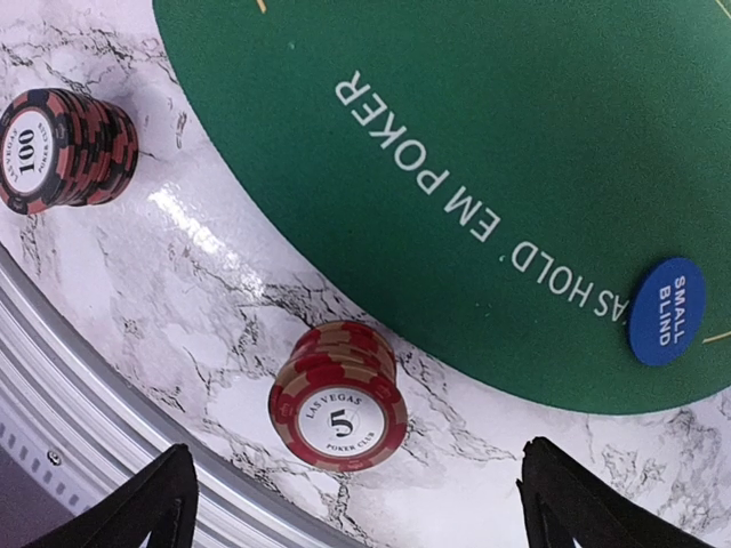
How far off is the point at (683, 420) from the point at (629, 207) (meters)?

0.132m.

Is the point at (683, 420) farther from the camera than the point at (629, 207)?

Yes.

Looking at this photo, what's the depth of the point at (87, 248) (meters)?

0.133m.

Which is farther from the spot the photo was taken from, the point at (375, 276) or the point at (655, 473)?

The point at (655, 473).

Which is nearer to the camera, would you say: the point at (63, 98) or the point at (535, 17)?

The point at (63, 98).

